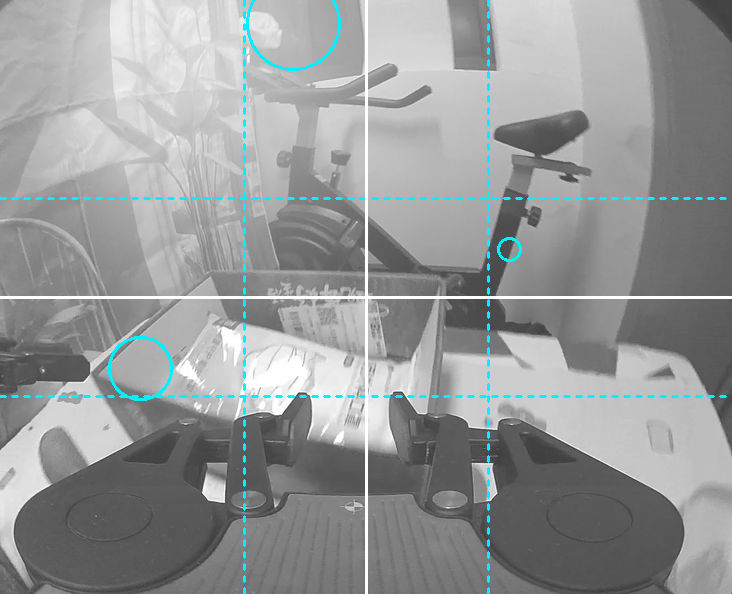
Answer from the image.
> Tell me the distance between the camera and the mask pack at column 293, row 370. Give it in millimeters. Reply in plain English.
In this image, the depth of the mask pack at column 293, row 370 is roughly 360mm.
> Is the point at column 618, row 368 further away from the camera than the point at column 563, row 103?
nope
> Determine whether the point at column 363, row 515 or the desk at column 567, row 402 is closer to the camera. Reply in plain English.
Of the point at column 363, row 515 and the desk at column 567, row 402, the camera is closer to the point at column 363, row 515.
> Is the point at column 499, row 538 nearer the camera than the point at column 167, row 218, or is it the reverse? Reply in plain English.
Measured from the camera, the closer of the point at column 499, row 538 and the point at column 167, row 218 is the point at column 499, row 538.
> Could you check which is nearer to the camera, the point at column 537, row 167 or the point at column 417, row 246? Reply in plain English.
Out of the point at column 537, row 167 and the point at column 417, row 246, closest to the camera is the point at column 537, row 167.
